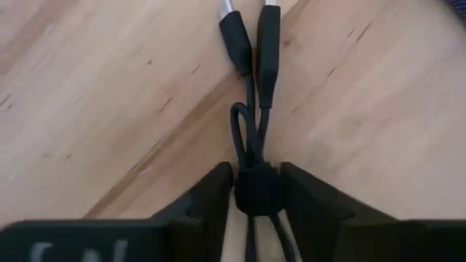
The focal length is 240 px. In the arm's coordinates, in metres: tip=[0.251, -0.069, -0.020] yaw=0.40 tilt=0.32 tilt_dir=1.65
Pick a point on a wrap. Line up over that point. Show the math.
Wrap: pixel (256, 191)
Where the gripper would land: (256, 174)
Gap right in the picture ≈ -0.003 m
Gap up in the picture ≈ -0.002 m
Picture right, in the arm's axes = (cos(yaw), sin(yaw)) = (cos(0.40), sin(0.40)) = (0.921, 0.389)
Picture up, in the arm's axes = (-sin(yaw), cos(yaw)) = (-0.389, 0.921)
Move = gap right * picture right + gap up * picture up = -0.003 * (0.921, 0.389) + (-0.002) * (-0.389, 0.921) = (-0.002, -0.003) m
New position = tip + move = (0.251, -0.069) + (-0.002, -0.003) = (0.249, -0.072) m
Distance to move = sqrt((-0.002)^2 + (-0.003)^2) = 0.004 m
Lined up before the move (within 0.02 m)? 0.004 < 0.02, so yes
